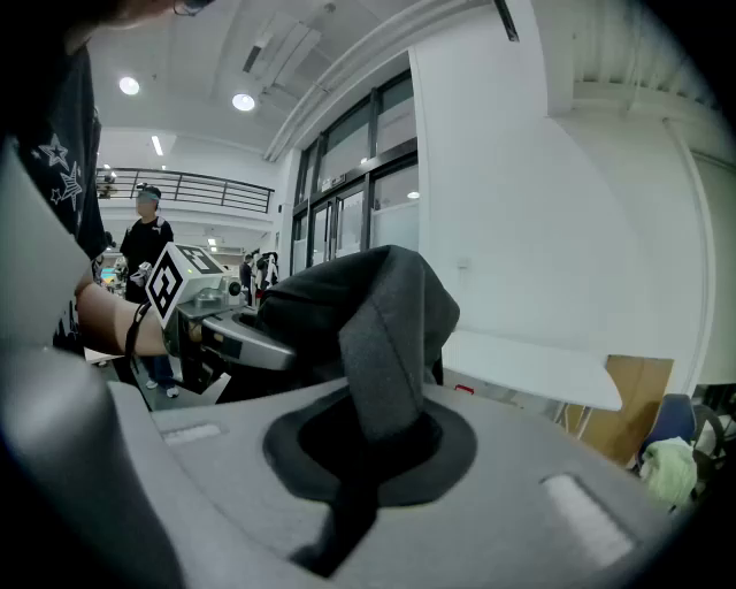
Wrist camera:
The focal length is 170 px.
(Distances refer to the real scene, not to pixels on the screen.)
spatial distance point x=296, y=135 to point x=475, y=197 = 4.48 metres.
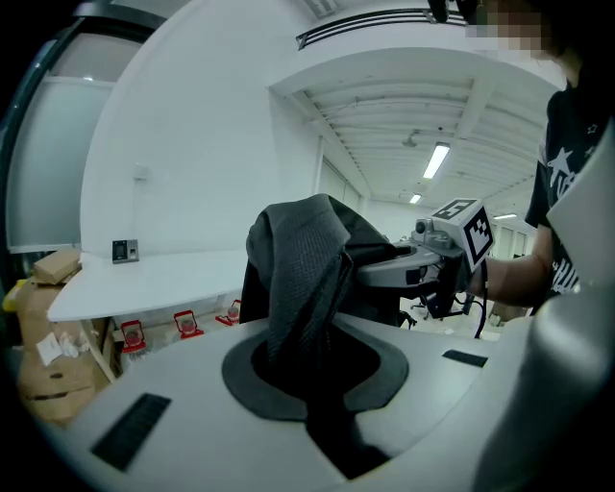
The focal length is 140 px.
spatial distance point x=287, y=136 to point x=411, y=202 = 4.66 metres.
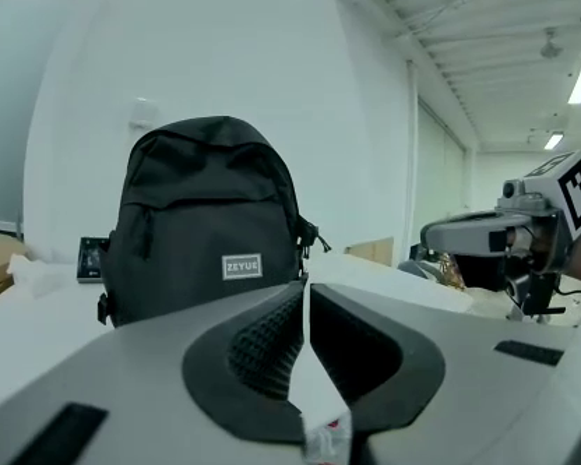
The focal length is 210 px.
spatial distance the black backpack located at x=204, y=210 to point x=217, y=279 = 0.09 metres.
